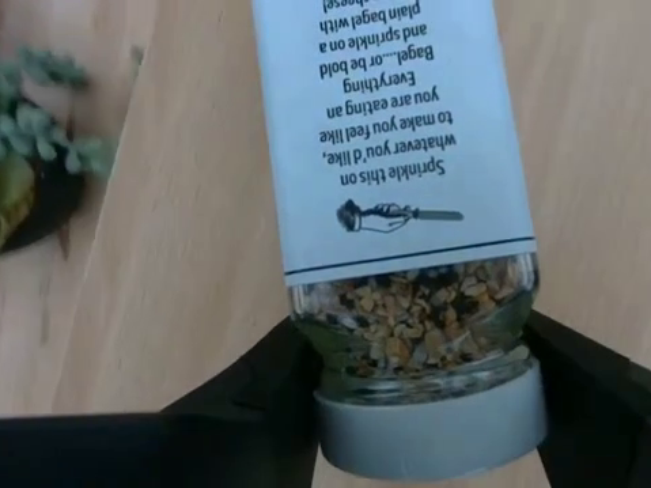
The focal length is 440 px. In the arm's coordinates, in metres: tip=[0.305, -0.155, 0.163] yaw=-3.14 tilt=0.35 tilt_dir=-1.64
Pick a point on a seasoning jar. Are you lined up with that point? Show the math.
Seasoning jar: at (398, 177)
Spot straight below the gripper: (422, 321)
Error right in the picture ~ -0.008 m
Error up in the picture ~ 0.030 m
Picture right, in the arm's axes = (cos(yaw), sin(yaw)) = (cos(-3.14), sin(-3.14)) = (-1.000, -0.002)
Picture up, in the arm's axes = (-sin(yaw), cos(yaw)) = (0.002, -1.000)
Move = error right * picture right + error up * picture up = -0.008 * (-1.000, -0.002) + 0.030 * (0.002, -1.000) = (0.008, -0.030) m
New position = tip + move = (0.305, -0.155) + (0.008, -0.030) = (0.313, -0.185) m
Length of the move = sqrt(0.008**2 + (-0.030)**2) = 0.031 m
Lined up (within 0.02 m)? 0.031 >= 0.02, so no
